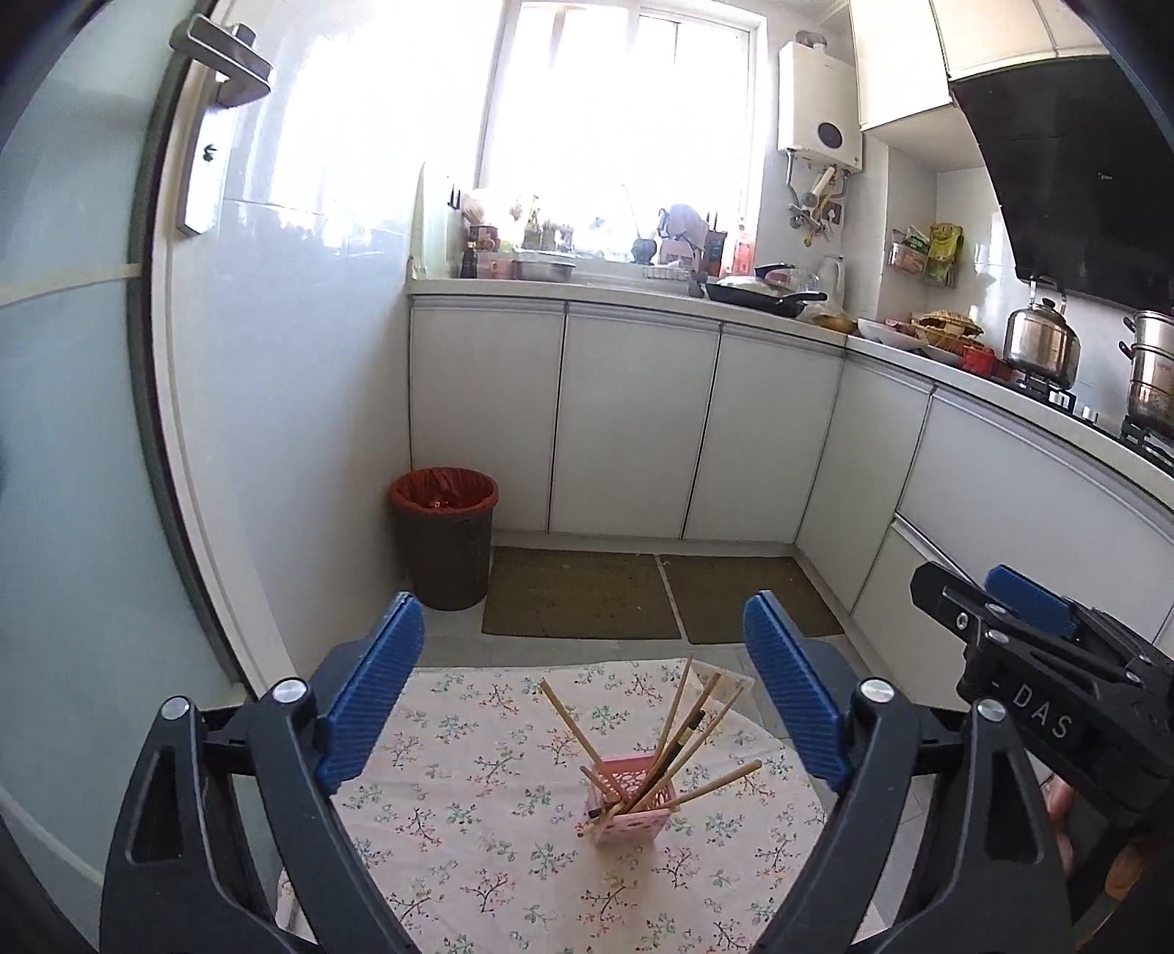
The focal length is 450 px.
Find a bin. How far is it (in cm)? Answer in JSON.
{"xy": [430, 528], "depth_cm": 93.9}
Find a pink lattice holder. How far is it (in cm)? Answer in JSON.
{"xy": [633, 826], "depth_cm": 35.1}
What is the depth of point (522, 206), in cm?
143.3
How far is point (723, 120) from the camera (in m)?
1.355
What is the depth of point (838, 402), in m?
1.165
